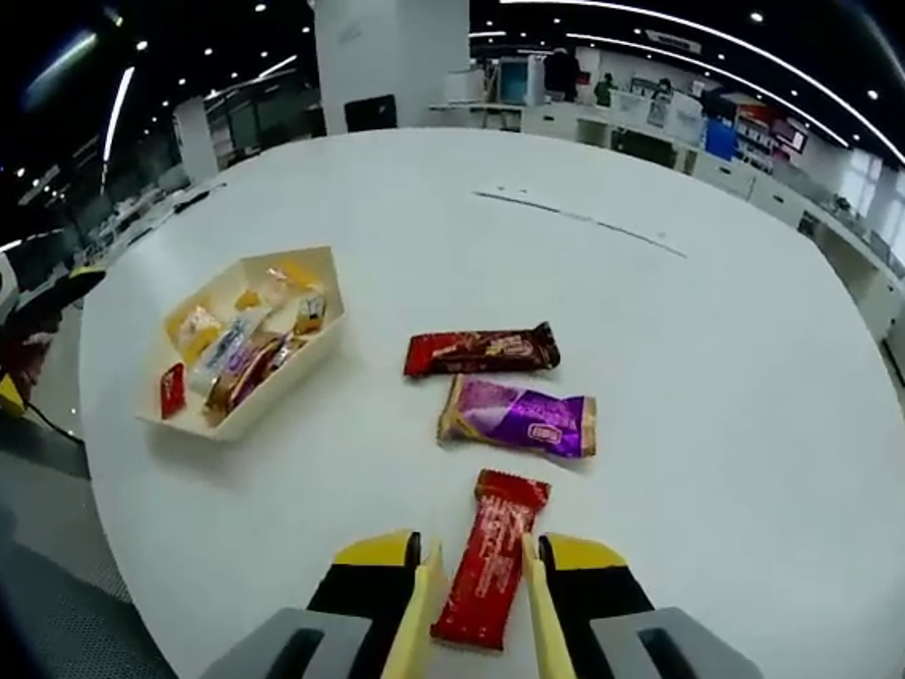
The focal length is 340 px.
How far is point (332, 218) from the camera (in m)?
0.39
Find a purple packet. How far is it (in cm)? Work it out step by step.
Location: (517, 417)
Opposite edges: (445, 406), (595, 429)
Size in the image = sqrt((595 - 445)^2 + (429 - 406)^2) = 152 px
Physical size ≈ 8.4 cm
Distance = focal length * physical size / size in the image = 340 * 8.4 / 152 = 18.8 cm
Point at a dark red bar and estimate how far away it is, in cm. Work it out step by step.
Location: (481, 347)
Opposite edges: (406, 358), (555, 345)
Size in the image = sqrt((555 - 406)^2 + (358 - 345)^2) = 150 px
Physical size ≈ 9.6 cm
Distance = focal length * physical size / size in the image = 340 * 9.6 / 150 = 21.8 cm
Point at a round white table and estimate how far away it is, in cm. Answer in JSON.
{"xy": [744, 475], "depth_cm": 16.3}
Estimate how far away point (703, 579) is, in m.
0.13
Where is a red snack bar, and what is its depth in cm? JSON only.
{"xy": [489, 558], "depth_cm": 13.4}
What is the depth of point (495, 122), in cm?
251.7
